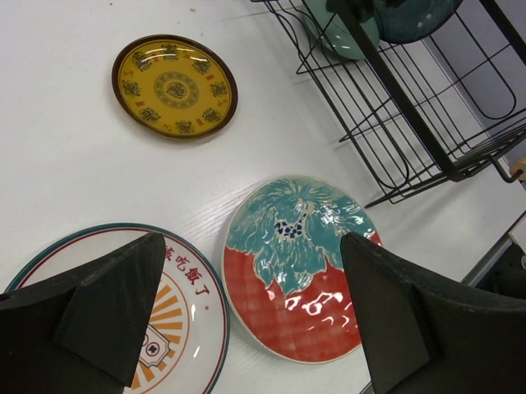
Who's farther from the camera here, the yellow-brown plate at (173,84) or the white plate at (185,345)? yellow-brown plate
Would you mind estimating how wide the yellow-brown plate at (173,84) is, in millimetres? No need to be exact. 150
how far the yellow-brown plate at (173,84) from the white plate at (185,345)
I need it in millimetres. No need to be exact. 305
